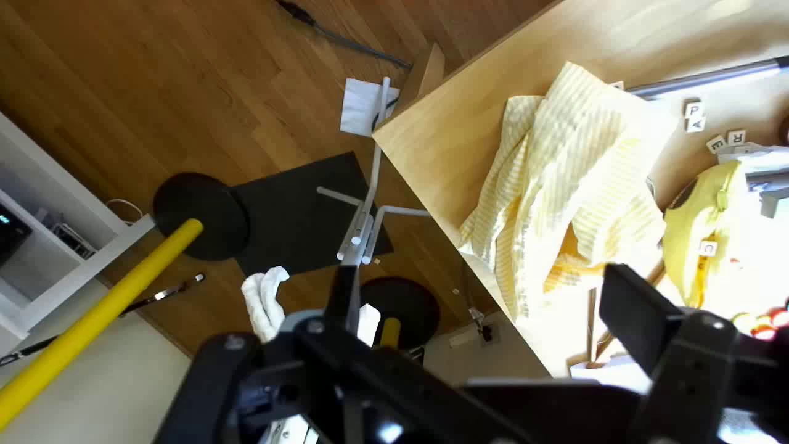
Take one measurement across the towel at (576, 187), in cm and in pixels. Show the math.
True size ~ 30.5 cm
Edge pixels: (533, 307), (614, 87)
Size in the image = sqrt((614 - 533)**2 + (307 - 87)**2) = 234 px
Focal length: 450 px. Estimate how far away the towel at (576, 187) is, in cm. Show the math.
Distance = focal length * true size / size in the image = 450 * 30.5 / 234 = 58.7 cm
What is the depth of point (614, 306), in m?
0.151
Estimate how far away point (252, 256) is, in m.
1.715
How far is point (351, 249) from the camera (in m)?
0.963
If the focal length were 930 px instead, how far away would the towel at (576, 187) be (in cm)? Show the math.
Distance = focal length * true size / size in the image = 930 * 30.5 / 234 = 121.2 cm
